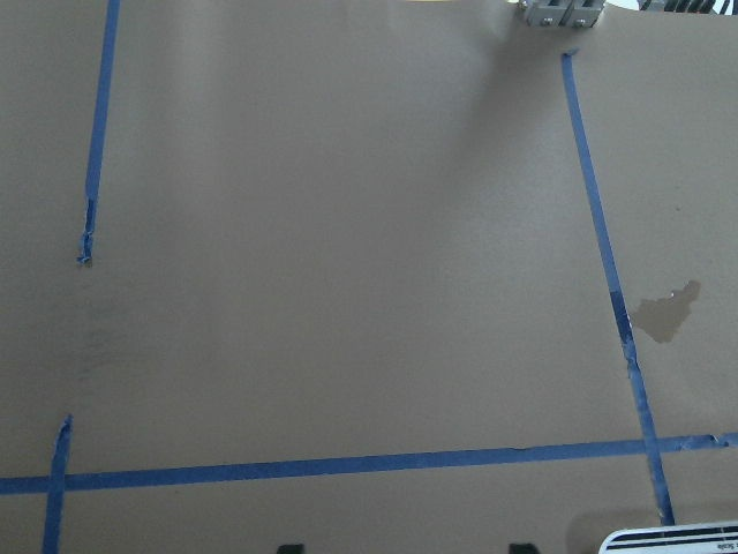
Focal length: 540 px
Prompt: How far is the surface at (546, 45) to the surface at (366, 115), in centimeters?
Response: roughly 18.8 centimeters

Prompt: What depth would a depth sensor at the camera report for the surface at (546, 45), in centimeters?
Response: Approximately 49.3 centimeters.

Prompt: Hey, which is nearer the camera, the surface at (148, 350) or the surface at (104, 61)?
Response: The surface at (148, 350), I think.

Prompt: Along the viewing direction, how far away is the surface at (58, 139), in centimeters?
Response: It's 41.3 centimeters away.

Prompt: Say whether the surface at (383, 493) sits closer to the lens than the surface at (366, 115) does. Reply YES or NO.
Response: YES

